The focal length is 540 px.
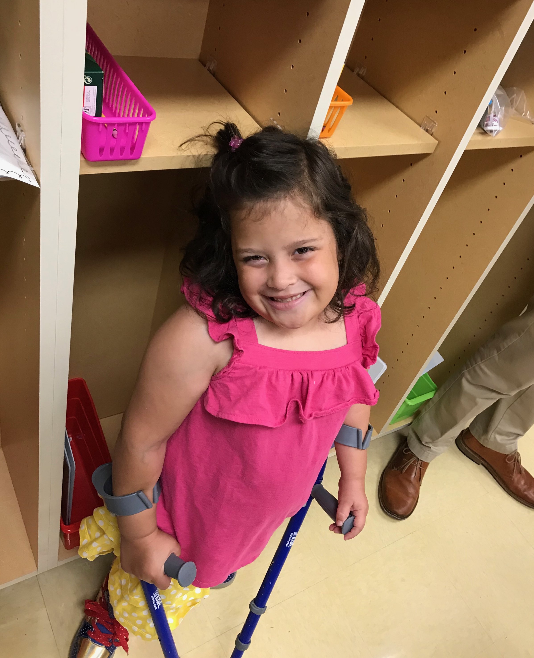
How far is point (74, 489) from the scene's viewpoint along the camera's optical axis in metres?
1.33

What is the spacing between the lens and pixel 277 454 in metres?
0.93

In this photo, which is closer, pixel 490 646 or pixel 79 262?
pixel 79 262

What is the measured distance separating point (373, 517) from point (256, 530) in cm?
84

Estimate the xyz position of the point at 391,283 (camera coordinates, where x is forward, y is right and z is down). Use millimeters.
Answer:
(1311, 300, -109)

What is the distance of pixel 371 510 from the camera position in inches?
70.6

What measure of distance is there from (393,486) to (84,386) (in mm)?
1040

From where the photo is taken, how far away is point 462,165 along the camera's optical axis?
1.43 meters

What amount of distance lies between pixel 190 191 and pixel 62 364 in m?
0.46

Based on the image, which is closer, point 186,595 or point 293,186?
point 293,186

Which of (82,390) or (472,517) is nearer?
(82,390)

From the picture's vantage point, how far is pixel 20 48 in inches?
24.8

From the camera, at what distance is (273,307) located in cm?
80

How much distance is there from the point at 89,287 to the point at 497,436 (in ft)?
4.86

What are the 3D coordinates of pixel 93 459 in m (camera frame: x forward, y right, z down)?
(1.41, -0.45, 0.34)

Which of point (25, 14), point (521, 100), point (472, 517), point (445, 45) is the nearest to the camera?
point (25, 14)

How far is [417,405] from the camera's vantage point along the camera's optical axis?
1.94m

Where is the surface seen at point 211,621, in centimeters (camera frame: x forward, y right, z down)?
(143, -14, 77)

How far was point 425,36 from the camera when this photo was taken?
3.54 ft

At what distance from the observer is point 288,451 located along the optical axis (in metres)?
0.94

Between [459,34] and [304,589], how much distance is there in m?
1.42

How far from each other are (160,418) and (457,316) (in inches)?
39.0

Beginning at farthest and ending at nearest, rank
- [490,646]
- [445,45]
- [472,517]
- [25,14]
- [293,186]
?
[472,517]
[490,646]
[445,45]
[293,186]
[25,14]
